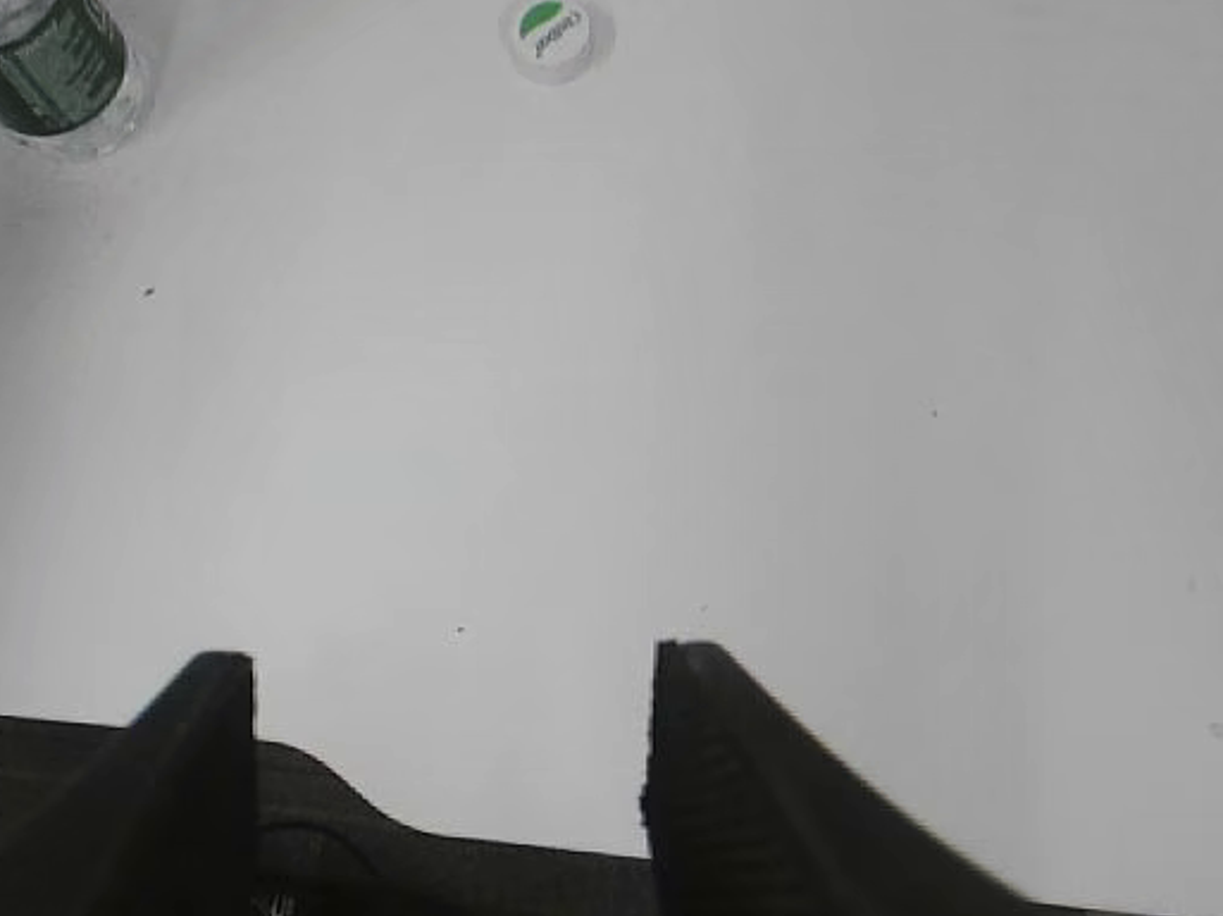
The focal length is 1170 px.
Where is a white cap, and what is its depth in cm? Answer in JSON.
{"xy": [547, 32], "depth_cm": 46.3}
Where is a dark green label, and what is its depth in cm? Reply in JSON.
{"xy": [48, 79], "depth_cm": 42.6}
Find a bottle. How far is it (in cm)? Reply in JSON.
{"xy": [22, 29], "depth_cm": 40.4}
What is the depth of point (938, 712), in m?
0.385
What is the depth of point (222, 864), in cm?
10.5
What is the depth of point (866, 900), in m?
0.075
